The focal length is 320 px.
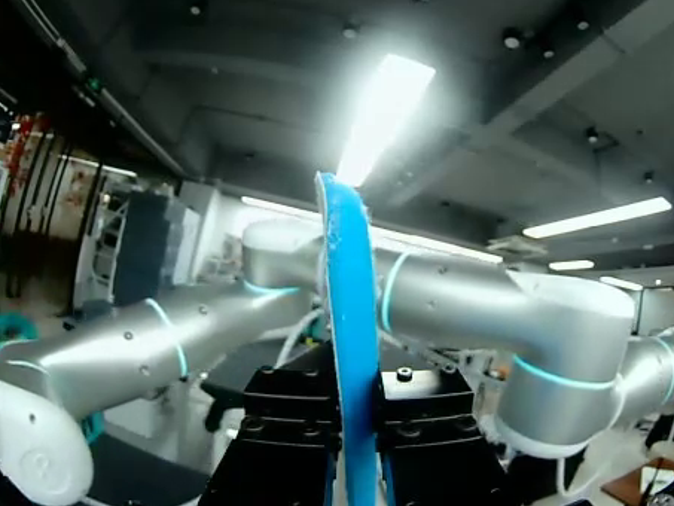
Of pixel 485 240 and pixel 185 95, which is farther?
pixel 485 240

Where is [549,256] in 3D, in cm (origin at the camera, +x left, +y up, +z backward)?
(-367.9, -13.3, -457.5)

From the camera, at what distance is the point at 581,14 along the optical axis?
99.1 cm

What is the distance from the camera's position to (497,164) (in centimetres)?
303.1

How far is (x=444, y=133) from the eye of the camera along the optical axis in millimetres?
2758

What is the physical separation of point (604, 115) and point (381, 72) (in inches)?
84.88

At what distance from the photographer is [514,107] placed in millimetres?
1799

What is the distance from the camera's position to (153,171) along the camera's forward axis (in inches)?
167.20

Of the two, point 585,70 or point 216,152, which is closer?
point 585,70

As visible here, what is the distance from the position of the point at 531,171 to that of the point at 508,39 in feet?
5.824

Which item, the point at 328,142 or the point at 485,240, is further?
the point at 485,240

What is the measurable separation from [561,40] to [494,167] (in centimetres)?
193.8

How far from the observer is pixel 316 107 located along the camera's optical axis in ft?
9.816

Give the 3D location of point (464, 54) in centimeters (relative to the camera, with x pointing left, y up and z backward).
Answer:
(-95.2, 148.7, -188.1)

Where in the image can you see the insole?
(348, 354)

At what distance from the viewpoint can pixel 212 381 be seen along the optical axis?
120.0 centimetres

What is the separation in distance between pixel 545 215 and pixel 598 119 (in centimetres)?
198.7

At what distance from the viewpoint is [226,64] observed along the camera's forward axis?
2481 millimetres
